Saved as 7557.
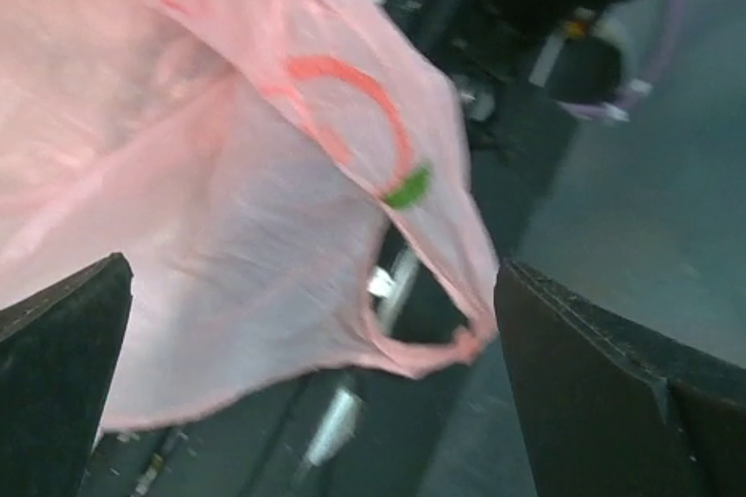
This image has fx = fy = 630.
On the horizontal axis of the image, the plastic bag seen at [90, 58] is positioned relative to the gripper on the left.
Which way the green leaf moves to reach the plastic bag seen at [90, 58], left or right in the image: left.
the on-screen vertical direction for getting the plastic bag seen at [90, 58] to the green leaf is down
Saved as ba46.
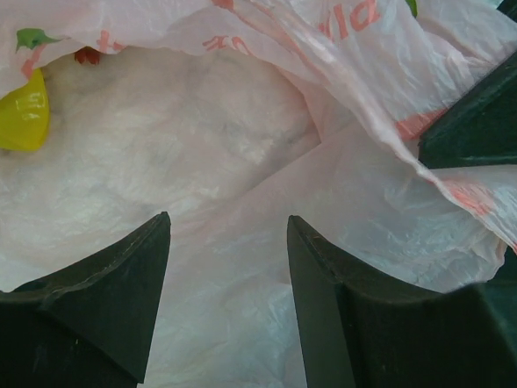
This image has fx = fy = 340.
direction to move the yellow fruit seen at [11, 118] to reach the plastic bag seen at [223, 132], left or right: right
